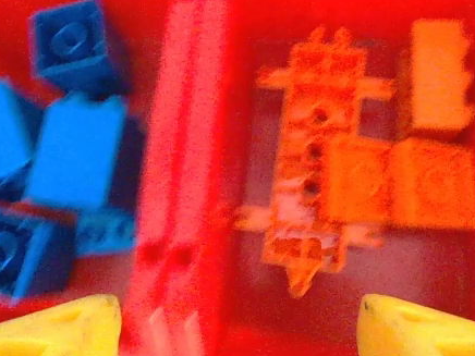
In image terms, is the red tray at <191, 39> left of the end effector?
Yes.

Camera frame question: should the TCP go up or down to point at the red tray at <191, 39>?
Up.

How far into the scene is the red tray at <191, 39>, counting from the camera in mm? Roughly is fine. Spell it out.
One hundred forty-two millimetres.

